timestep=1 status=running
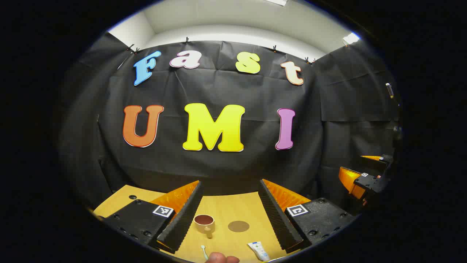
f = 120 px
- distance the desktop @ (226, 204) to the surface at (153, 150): 20 inches
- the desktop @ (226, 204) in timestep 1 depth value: 20 inches
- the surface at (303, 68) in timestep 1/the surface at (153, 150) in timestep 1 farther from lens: the surface at (303, 68) in timestep 1
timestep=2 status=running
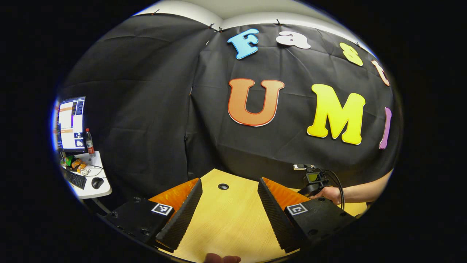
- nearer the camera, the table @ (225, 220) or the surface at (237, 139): the table @ (225, 220)
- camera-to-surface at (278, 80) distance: 21 inches
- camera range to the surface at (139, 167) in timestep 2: 20 inches
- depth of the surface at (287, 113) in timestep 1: 25 inches
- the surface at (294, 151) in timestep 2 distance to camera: 21 inches
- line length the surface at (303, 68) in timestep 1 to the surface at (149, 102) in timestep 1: 43 inches
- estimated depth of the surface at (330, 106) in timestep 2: 16 inches
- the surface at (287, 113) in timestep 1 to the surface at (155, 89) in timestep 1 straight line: 32 inches
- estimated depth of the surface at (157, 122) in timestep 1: 21 inches
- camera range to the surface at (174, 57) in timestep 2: 19 inches
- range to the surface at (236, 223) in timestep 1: 14 inches
